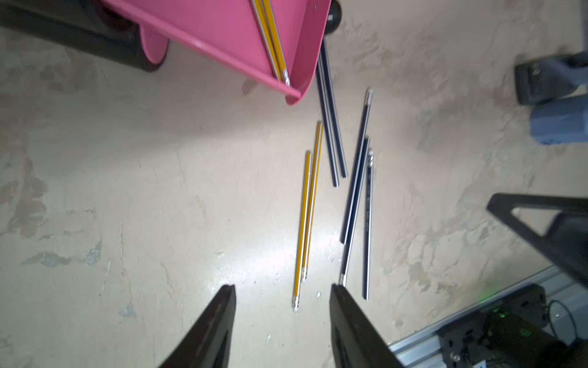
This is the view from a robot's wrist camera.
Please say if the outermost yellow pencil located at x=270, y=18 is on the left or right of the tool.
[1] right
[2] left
2

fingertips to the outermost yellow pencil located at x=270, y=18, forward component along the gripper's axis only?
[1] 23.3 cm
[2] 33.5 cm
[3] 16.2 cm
3

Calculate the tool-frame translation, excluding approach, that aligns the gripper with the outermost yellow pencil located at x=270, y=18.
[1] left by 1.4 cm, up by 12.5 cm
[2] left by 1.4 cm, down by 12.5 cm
1

